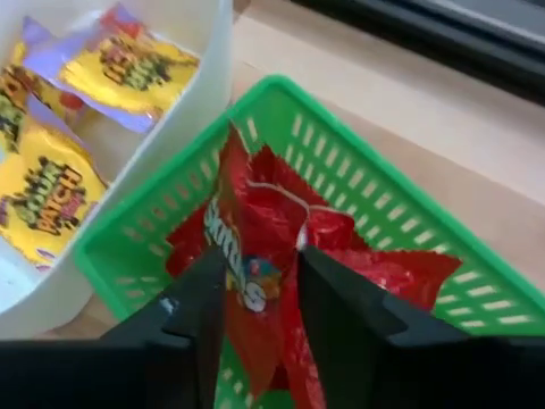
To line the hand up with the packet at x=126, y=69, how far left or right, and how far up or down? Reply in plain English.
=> Lining up the fingers on the packet at x=126, y=69 means moving them 6.9 cm to the left and 5.3 cm up.
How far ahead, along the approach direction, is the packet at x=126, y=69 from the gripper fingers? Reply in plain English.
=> Projected onto the approach axis, the distance from the fingertips to the packet at x=126, y=69 comes to 11.5 cm.
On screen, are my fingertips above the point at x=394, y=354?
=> Yes.
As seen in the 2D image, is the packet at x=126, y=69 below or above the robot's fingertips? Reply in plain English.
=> In the 2D image, the packet at x=126, y=69 is above the robot's fingertips.
